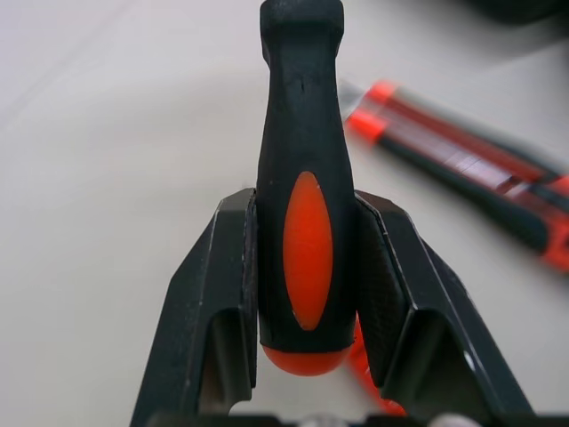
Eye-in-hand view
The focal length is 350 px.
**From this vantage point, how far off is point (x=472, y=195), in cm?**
About 17.7 cm.

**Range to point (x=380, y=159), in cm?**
About 20.5 cm.

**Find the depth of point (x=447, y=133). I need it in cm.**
About 19.6 cm.

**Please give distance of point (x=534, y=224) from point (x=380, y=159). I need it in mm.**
About 84 mm.

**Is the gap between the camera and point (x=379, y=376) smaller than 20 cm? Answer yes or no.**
Yes.

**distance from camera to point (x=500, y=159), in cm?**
About 18.1 cm.

